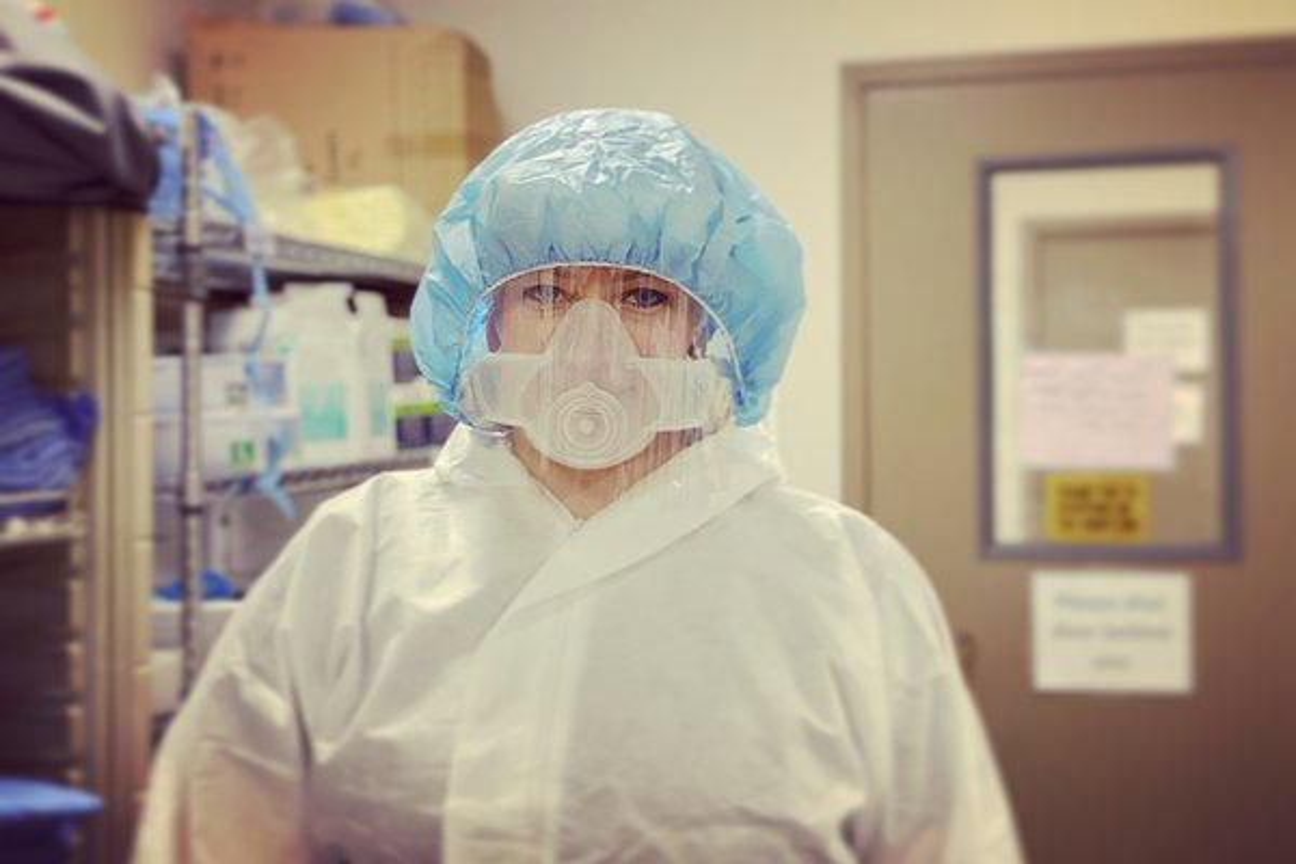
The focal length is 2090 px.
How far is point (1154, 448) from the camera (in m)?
2.455
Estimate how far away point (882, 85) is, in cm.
297.5
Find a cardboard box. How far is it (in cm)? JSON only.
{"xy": [357, 98], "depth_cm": 269.2}
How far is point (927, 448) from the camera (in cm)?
266.4
